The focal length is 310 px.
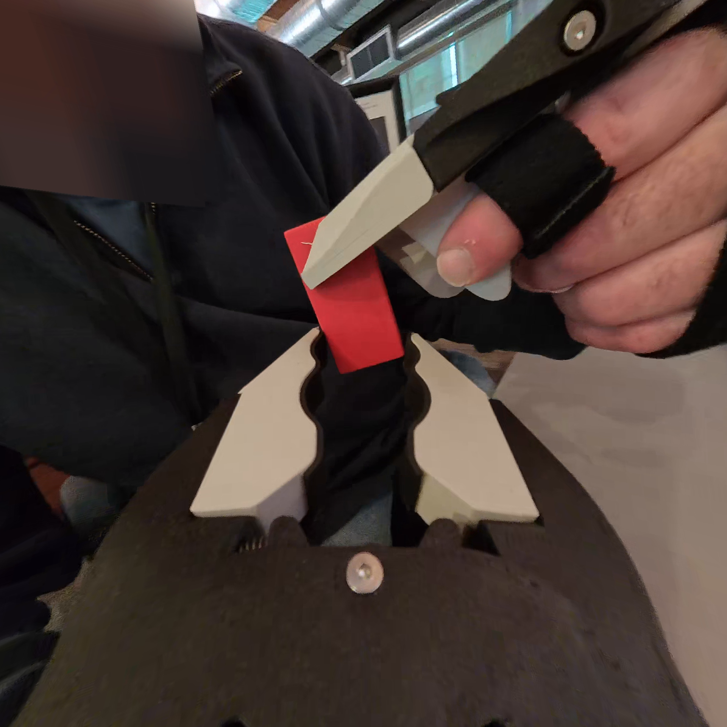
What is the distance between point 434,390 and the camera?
0.314ft

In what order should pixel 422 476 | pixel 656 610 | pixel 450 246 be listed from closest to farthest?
pixel 422 476 → pixel 450 246 → pixel 656 610

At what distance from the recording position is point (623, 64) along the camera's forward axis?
0.236ft

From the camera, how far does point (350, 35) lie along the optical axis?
412.9cm

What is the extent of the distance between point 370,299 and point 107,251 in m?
0.23

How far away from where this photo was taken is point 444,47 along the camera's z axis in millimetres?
4171

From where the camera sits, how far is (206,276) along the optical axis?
0.836ft

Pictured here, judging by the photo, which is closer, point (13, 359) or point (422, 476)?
point (422, 476)

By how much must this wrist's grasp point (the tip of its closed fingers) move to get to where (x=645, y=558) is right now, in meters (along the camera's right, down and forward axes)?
(0.185, 0.144, 0.049)

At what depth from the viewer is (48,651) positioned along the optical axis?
0.528ft

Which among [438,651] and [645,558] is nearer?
[438,651]

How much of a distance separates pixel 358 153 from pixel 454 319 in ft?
0.66

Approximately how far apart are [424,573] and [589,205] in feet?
0.31

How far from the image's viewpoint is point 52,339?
20.2cm

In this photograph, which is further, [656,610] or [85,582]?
[656,610]

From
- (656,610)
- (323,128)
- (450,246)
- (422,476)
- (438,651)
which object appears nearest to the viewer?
(438,651)

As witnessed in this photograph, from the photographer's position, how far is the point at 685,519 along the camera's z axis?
8.53 inches

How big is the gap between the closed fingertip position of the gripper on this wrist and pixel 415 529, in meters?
0.23

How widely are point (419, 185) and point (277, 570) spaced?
93 millimetres

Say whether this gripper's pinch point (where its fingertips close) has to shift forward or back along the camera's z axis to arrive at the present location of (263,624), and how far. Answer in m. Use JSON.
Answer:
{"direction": "back", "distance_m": 0.109}

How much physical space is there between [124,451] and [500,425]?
0.27 metres

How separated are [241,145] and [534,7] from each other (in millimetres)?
5218

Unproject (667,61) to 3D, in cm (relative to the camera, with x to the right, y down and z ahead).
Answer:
(6.7, -6.7, 6.8)

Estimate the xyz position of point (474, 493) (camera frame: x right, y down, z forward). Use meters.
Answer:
(0.024, 0.028, 0.066)

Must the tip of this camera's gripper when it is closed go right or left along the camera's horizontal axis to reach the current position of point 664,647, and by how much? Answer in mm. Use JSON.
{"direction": "right", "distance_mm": 44}

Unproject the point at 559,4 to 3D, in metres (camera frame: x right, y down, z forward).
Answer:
(0.038, -0.070, 0.060)

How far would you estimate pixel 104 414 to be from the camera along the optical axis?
0.728ft
